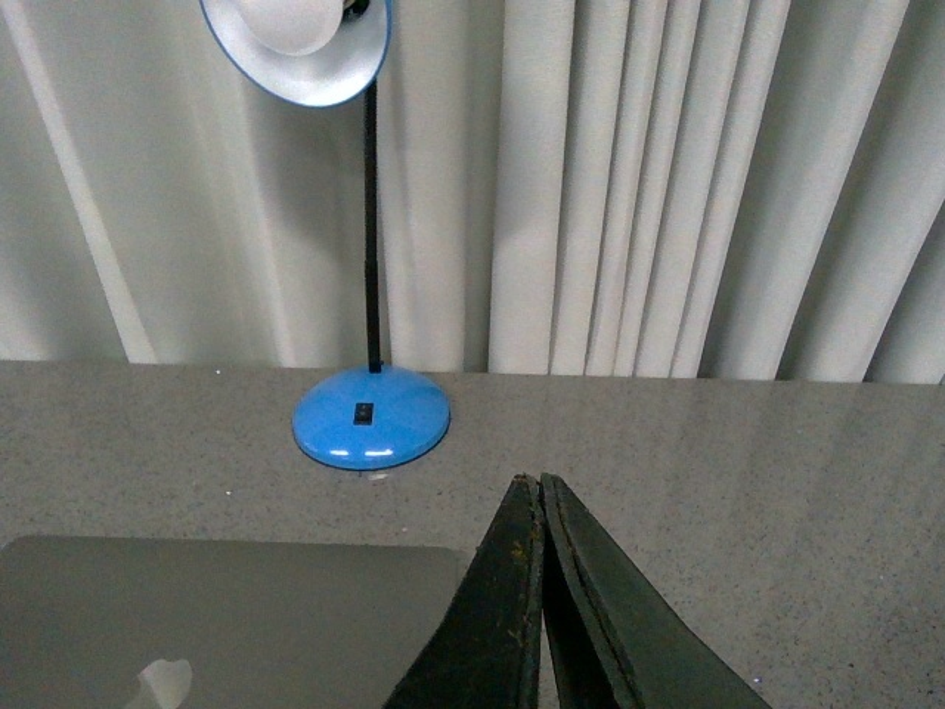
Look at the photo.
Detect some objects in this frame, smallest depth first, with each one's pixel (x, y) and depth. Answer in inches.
- blue desk lamp: [312, 53]; 14.2 in
- white curtain: [752, 189]; 21.2 in

